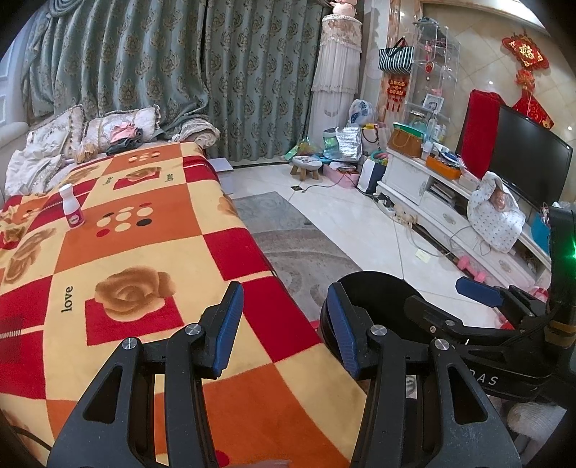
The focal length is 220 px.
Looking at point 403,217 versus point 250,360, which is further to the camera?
point 403,217

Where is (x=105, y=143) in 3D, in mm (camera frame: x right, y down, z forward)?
(-1209, -618, 1033)

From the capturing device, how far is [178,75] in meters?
1.294

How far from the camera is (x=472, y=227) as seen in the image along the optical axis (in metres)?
1.066

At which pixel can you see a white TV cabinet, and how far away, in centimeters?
(449, 201), 124.4 centimeters

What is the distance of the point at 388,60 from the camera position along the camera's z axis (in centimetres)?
137.4

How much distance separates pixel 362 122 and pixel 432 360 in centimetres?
221.6

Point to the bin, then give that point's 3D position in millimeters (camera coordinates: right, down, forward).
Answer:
[381, 292], at (187, 110, 394)

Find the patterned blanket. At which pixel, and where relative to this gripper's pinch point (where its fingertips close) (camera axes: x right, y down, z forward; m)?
[151, 252], offset (-0.237, -0.006, 0.212)

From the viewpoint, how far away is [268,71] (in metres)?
1.751

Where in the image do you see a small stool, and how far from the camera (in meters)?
[306, 167], 1.850 meters

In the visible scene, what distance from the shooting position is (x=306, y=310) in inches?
33.85

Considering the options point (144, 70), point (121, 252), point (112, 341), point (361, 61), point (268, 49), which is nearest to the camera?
point (112, 341)

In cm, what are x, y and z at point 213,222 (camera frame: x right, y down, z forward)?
(-14.6, -2.6, 43.6)

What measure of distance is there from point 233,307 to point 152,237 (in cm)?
36.4

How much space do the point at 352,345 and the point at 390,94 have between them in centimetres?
233.0

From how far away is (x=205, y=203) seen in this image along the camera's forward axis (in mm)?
492

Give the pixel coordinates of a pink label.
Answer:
(72, 210)

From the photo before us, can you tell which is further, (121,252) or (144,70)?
(144,70)

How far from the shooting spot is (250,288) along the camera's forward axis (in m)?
0.315

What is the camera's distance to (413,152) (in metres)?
1.361

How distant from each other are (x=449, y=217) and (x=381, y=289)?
129.4cm
